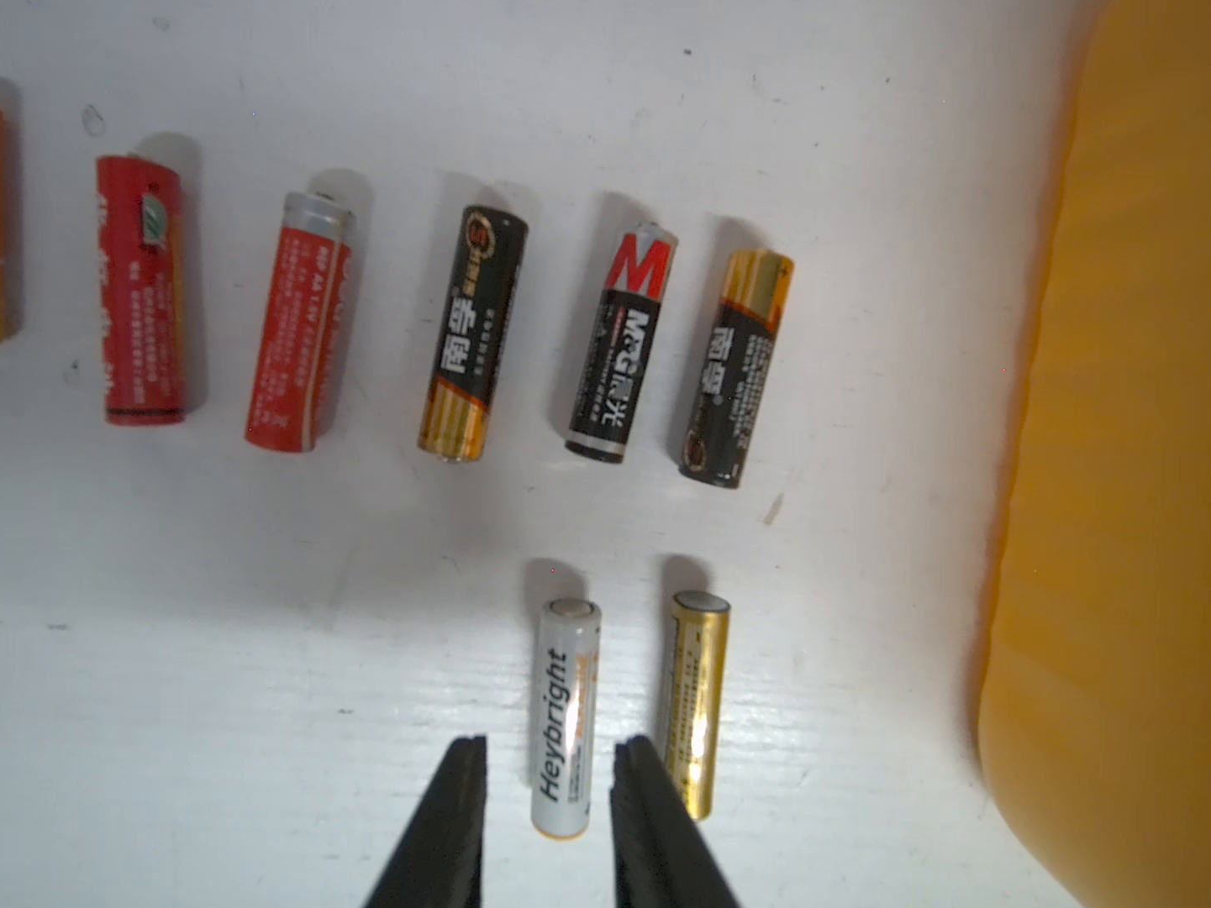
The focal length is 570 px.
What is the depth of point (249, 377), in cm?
12.3
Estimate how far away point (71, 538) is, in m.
0.122
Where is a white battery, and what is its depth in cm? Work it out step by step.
Pixel: (566, 717)
Edges: (556, 839), (570, 598)
Apparent size = sqrt((570 - 556)^2 + (839 - 598)^2) = 241 px
Physical size ≈ 5.2 cm
Distance from the camera = focal length * physical size / apparent size = 570 * 5.2 / 241 = 12.3 cm
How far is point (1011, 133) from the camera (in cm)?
13.6
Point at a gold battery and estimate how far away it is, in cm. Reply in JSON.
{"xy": [696, 704], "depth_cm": 12.9}
